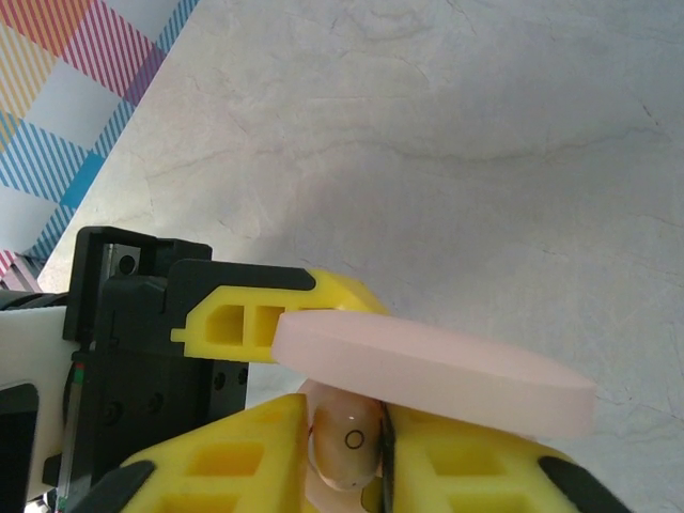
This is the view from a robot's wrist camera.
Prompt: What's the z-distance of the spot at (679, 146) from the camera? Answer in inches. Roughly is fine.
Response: The distance from the camera to the spot at (679, 146) is 11 in.

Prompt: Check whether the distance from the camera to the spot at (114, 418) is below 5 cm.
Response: no

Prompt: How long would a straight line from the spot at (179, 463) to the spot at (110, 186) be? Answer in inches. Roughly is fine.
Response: The spot at (179, 463) and the spot at (110, 186) are 21 in apart.

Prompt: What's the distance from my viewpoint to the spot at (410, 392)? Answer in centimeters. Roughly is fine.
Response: The spot at (410, 392) lies at roughly 6 cm from the camera.

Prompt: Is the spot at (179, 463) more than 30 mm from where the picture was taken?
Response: yes

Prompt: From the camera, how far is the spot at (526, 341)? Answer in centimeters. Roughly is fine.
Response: The depth of the spot at (526, 341) is 28 cm.

